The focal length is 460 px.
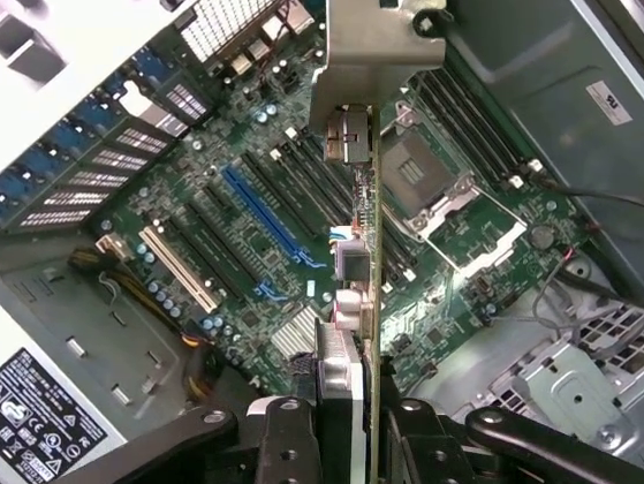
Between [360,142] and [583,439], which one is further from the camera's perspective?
[583,439]

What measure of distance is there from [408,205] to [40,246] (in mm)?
275

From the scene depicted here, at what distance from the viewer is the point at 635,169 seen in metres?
0.29

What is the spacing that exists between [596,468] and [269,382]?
1.078 ft

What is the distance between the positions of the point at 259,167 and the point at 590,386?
29.1 cm

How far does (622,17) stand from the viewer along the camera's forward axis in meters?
0.23

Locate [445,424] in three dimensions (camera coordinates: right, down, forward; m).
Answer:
(0.030, 0.044, 0.111)

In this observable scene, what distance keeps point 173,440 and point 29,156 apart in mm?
218

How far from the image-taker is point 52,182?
0.860 feet

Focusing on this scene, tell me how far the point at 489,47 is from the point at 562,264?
0.652ft

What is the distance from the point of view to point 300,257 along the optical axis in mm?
372

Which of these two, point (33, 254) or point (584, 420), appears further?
point (584, 420)

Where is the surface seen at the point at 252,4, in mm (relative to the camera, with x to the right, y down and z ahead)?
(-47, -162, 304)

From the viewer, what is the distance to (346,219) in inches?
14.82

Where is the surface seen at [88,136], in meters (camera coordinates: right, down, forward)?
(-0.136, -0.061, 0.258)

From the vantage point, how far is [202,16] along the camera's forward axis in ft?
0.89

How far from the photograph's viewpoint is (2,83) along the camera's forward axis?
37.4 centimetres

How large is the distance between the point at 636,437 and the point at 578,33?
27.9 cm

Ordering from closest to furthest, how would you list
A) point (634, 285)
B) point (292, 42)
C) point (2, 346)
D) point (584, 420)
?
point (2, 346), point (584, 420), point (292, 42), point (634, 285)

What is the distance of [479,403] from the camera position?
16.16 inches

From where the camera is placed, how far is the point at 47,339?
24.4cm

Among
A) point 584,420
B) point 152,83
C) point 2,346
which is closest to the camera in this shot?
point 2,346
